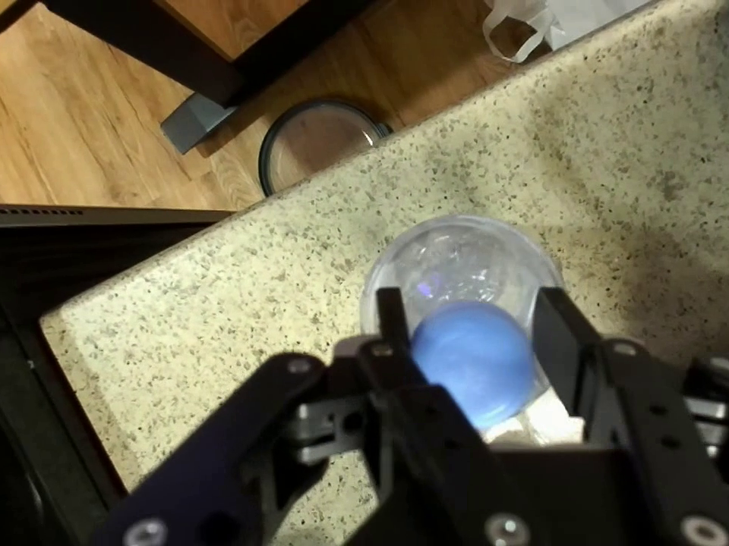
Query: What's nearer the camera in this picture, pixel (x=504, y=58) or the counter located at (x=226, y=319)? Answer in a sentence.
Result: The counter located at (x=226, y=319) sits closer.
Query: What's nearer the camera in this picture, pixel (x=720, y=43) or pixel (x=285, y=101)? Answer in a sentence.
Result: Pixel (x=720, y=43) sits closer.
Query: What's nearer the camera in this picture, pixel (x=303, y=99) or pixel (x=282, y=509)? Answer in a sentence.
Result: Pixel (x=282, y=509) sits closer.
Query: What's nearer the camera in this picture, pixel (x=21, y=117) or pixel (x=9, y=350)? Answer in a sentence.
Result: Pixel (x=9, y=350) sits closer.
